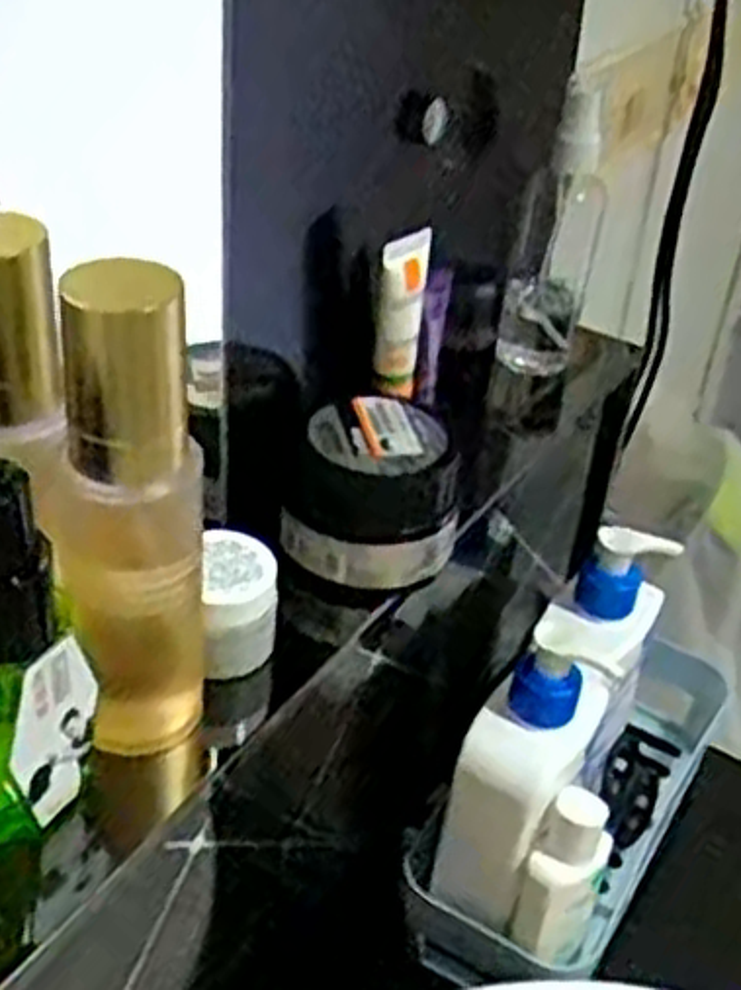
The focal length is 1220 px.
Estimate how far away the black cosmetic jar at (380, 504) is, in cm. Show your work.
Opposite edges: (371, 395), (371, 591)
Real size: about 7.6 cm
Size in pixels = 591 - 395 = 196 px
Distance from the camera = focal length * real size / size in pixels = 1220 * 7.6 / 196 = 47.3 cm
